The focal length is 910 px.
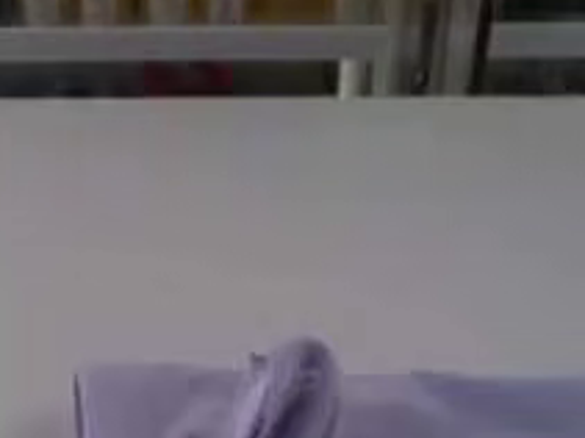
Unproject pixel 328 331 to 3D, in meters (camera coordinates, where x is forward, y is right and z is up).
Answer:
(0.335, 0.012, -0.041)

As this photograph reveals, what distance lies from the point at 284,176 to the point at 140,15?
0.68 m

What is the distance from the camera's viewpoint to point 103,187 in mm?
448

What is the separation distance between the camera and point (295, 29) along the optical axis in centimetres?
109.6

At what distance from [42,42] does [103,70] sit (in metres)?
0.26

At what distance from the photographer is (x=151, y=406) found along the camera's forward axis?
10.20 inches

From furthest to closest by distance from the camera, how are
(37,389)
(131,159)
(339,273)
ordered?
(131,159), (339,273), (37,389)

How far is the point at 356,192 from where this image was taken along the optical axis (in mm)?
463

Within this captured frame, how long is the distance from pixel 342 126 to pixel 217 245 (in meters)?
0.18

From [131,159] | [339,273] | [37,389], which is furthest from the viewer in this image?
[131,159]

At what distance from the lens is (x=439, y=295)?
0.37 m

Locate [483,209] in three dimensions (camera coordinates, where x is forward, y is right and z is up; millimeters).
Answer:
(457, 89, 4)

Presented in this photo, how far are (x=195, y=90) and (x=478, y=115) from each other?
2.458 feet

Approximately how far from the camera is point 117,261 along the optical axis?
0.37m

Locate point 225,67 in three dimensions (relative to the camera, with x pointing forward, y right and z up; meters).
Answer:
(1.312, -0.099, 0.212)

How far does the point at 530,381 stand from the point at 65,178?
0.26 meters

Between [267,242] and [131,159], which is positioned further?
[131,159]

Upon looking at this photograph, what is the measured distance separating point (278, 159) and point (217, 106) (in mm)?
88

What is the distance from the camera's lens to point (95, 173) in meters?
0.46

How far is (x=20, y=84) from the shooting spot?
1.32m

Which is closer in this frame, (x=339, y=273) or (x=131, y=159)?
(x=339, y=273)

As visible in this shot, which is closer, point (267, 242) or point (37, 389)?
point (37, 389)

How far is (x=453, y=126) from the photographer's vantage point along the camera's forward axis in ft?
1.85
